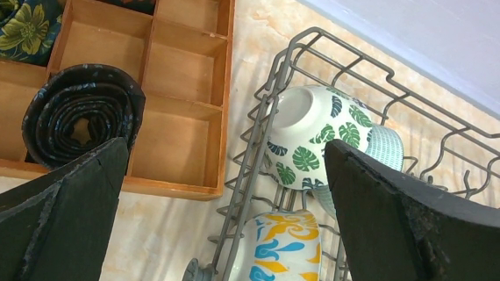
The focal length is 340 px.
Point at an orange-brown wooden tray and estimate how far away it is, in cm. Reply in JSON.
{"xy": [189, 60], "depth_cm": 40.6}
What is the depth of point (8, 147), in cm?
30.8
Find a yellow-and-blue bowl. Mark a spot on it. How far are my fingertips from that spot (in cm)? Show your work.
Where the fingertips would meet: at (226, 148), depth ≈ 14.9 cm
Yellow-and-blue bowl: at (282, 266), depth ≈ 24.5 cm
Forward = object depth − fingertip depth = 24.5 − 14.9 = 9.6 cm
Right of the fingertips ≈ 4.1 cm
Down from the fingertips ≈ 9.7 cm
Distance = √(forward² + right² + down²) = √(9.6² + 4.1² + 9.7²) = 14.2 cm
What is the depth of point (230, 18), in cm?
39.4
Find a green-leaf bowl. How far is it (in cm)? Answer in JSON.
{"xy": [316, 138], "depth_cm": 31.0}
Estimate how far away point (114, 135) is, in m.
0.31
